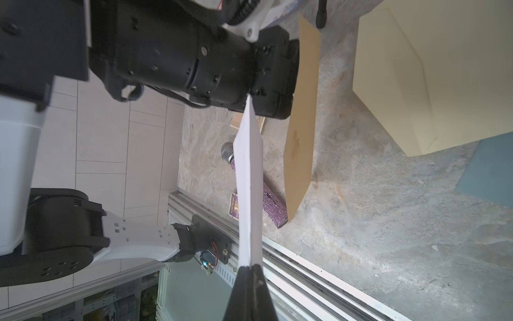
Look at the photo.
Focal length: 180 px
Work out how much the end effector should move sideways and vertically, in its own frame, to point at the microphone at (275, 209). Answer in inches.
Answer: Move 2.1 in right and 5.7 in down.
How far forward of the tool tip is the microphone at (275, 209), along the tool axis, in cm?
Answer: 23.5 cm in the pointing direction.
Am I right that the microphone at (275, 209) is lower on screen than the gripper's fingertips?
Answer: No.
